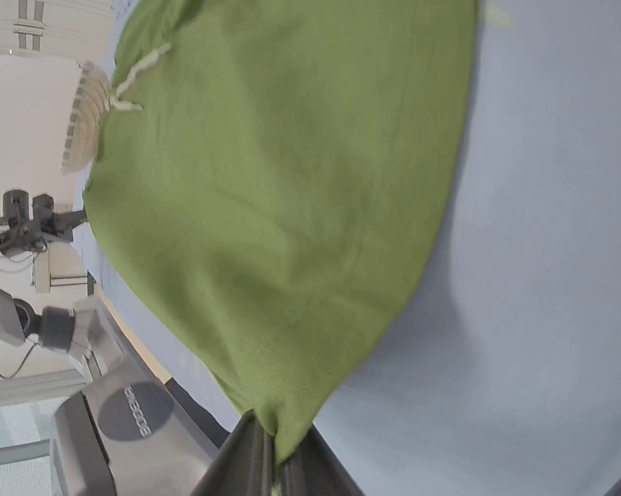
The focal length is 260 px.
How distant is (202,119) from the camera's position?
0.462 ft

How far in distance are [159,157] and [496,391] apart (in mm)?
240

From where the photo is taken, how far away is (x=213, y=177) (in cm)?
13.4

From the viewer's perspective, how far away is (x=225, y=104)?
5.00 inches

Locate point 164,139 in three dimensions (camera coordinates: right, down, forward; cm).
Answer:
(-10.7, -8.6, 16.9)

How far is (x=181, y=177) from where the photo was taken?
153 mm

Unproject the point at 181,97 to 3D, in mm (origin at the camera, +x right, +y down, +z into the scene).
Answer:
(-89, -112, 158)

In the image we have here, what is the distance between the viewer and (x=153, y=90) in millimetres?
188

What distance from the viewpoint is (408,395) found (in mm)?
93

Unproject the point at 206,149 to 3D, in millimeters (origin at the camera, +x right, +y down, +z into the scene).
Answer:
(-58, -59, 138)

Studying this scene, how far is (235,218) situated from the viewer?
0.123 meters

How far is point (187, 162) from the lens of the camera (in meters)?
0.149

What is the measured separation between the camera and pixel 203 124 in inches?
5.53
